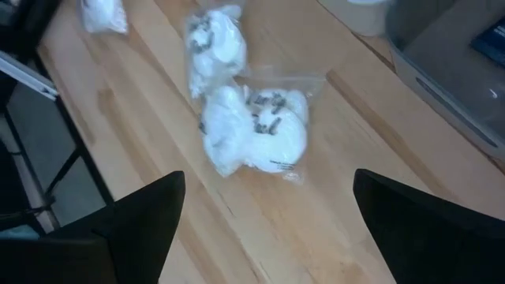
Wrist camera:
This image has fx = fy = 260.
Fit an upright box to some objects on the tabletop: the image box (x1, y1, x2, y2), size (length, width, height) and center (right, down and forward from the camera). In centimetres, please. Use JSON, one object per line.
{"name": "clear plastic bag", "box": [200, 72, 325, 183], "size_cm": [10.6, 8.9, 5.7], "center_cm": [0.6, -1.8, 24.1]}

